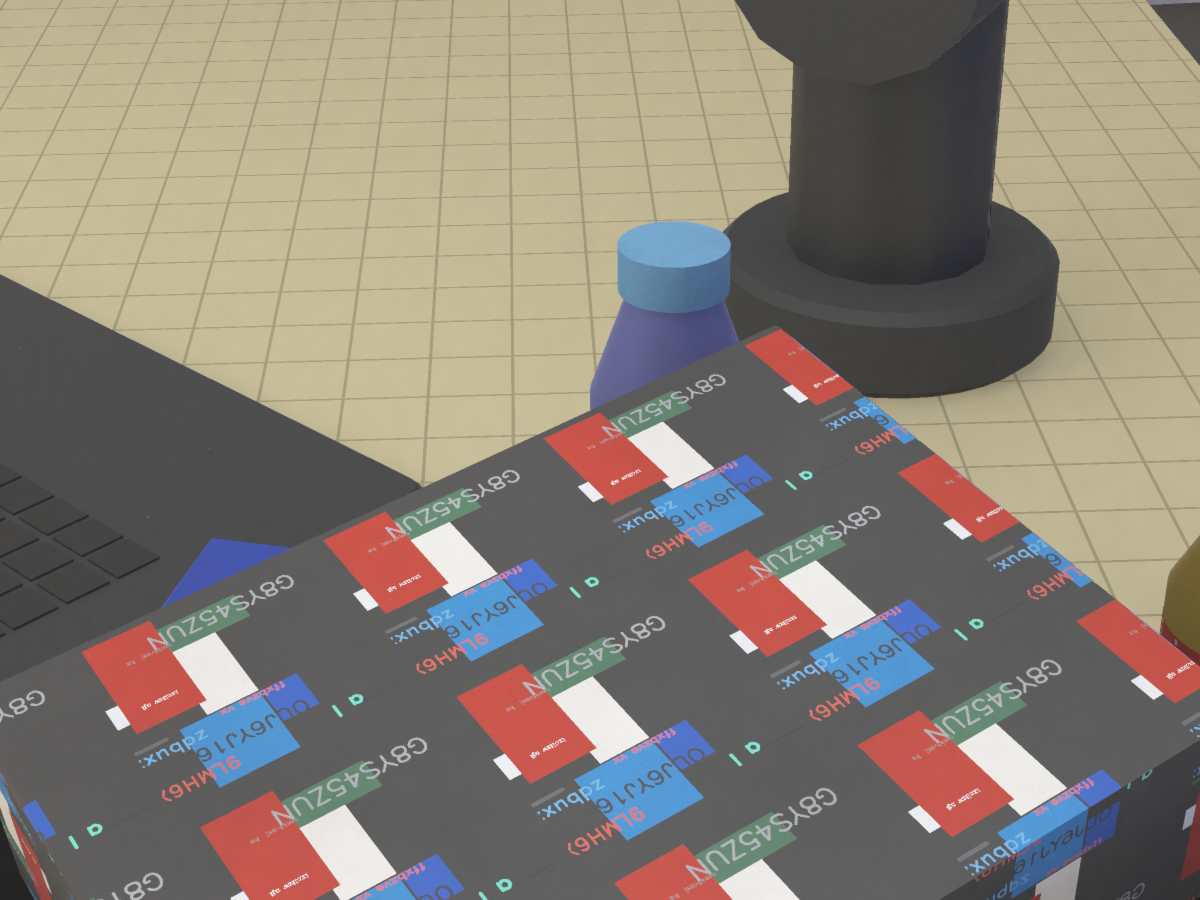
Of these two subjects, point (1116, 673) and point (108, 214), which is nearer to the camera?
point (1116, 673)

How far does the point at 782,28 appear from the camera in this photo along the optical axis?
754mm

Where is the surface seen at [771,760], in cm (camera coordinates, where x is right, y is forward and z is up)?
(3.4, 42.5, -6.1)

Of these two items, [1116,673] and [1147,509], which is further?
[1147,509]

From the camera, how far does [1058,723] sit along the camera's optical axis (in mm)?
429

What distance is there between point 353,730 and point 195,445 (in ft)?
1.080

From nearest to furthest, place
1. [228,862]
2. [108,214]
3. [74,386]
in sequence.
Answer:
1. [228,862]
2. [74,386]
3. [108,214]

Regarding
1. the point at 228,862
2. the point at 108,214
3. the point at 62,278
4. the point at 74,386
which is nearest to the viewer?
the point at 228,862

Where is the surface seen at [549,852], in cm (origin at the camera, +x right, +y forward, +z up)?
(-1.0, 41.0, -7.6)

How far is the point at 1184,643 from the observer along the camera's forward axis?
561mm

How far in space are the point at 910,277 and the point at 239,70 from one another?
17.87 inches

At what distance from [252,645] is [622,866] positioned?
98 millimetres

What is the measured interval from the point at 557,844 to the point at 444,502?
0.102m

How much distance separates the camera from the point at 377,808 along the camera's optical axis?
420 mm

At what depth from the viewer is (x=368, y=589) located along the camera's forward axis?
0.466m

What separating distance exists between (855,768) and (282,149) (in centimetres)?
66.0

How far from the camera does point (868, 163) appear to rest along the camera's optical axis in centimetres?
77.9

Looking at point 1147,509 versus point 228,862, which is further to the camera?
point 1147,509

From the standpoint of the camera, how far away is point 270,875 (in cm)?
40.9

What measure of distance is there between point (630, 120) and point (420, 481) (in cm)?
35.2

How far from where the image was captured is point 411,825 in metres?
0.417

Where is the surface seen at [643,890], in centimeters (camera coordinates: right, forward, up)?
(0.8, 40.2, -8.2)

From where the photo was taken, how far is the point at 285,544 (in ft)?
2.266
